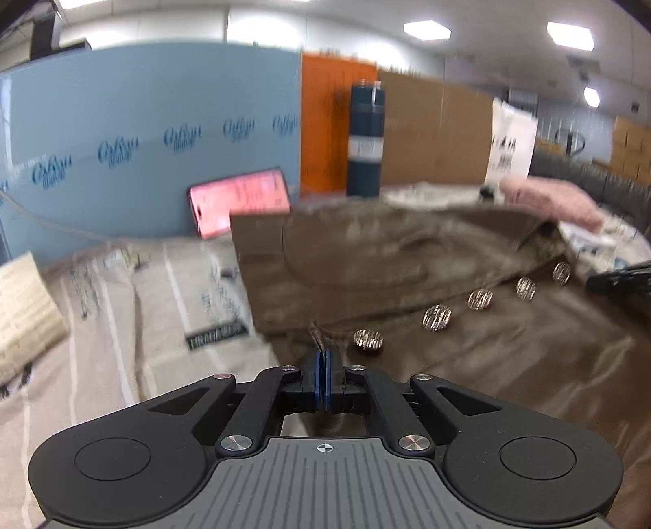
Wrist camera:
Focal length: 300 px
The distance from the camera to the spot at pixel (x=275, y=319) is 8.3 inches.
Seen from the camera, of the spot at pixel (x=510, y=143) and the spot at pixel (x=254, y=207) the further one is the spot at pixel (x=510, y=143).
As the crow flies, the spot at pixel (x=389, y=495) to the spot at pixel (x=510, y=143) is 42.1 inches.
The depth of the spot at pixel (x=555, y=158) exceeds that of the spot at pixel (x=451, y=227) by 42.2 inches.
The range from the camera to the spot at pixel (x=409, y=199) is 21.4 inches.
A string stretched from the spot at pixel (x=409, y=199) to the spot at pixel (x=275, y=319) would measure 16.7 inches.
